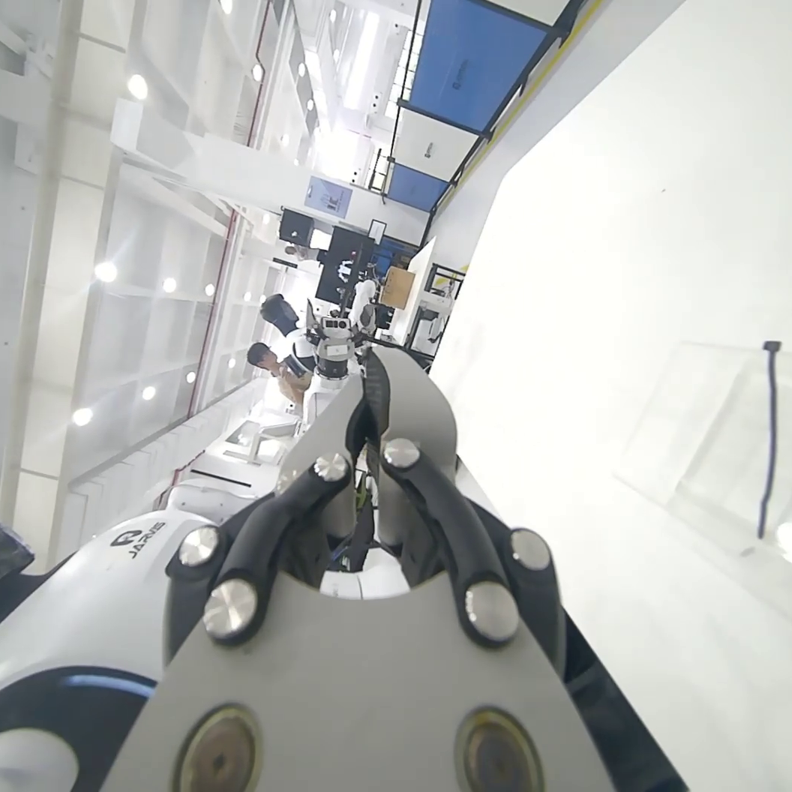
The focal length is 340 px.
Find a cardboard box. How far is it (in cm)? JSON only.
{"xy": [396, 289], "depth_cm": 203.9}
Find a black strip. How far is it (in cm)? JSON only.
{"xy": [773, 347], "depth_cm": 19.1}
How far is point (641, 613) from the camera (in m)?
0.213
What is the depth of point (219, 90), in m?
3.534
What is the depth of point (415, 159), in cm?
402.8
